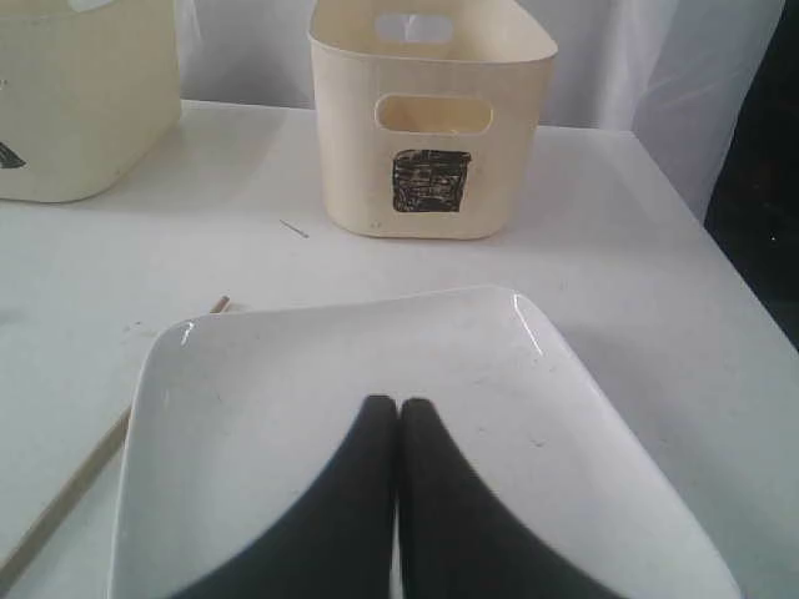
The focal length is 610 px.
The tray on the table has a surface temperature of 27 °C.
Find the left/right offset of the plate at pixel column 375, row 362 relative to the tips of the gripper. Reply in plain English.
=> Around 1.1 centimetres to the left.
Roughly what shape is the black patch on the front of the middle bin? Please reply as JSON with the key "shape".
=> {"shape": "square"}
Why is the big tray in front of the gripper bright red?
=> It's white, not red
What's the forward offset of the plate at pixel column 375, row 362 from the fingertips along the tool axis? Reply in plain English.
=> 23.3 centimetres ahead.
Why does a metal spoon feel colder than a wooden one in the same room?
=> Metal conducts heat away from your hand faster than wood does.
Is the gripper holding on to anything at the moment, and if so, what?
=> No, nothing
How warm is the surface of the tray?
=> 27 °C
